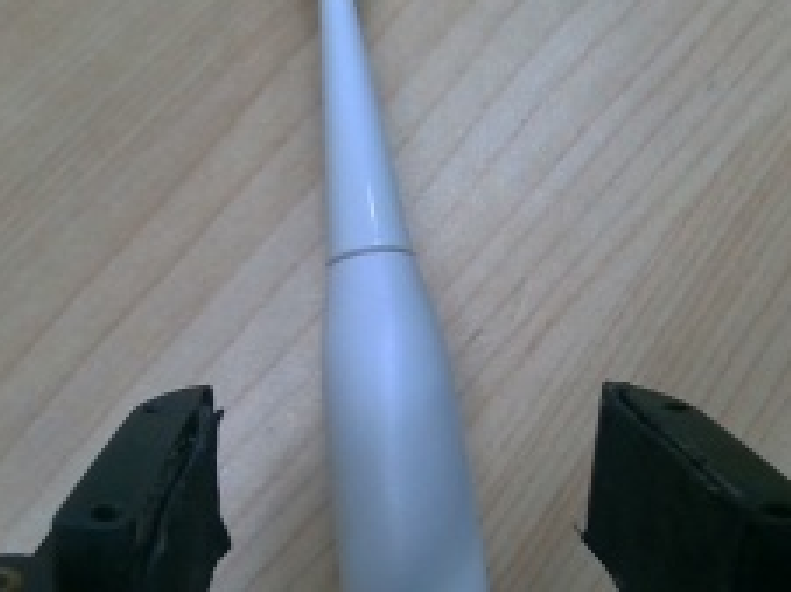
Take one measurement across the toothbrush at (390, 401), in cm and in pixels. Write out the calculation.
True size ≈ 2.2 cm
Edge pixels: (328, 411), (452, 393)
Apparent size = √((452 − 328)² + (411 − 393)²) = 125 px
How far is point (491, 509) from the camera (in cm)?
14.3
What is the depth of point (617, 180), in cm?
15.0
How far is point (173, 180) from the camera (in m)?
0.15
